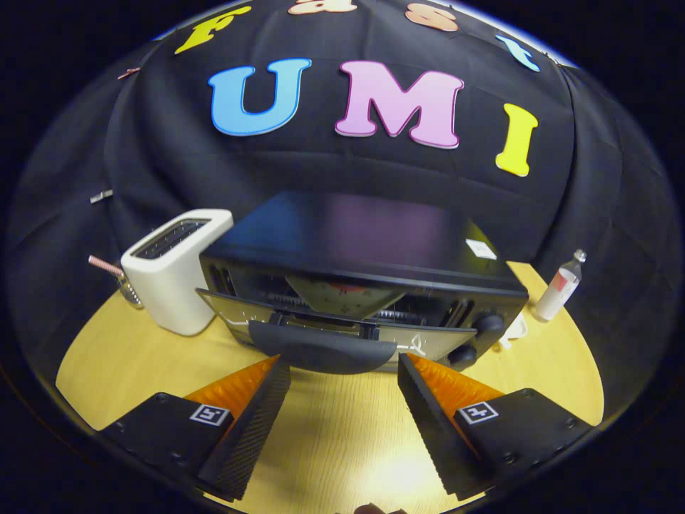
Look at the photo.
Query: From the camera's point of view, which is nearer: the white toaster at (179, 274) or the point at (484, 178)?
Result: The white toaster at (179, 274).
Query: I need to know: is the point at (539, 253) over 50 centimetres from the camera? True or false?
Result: True.
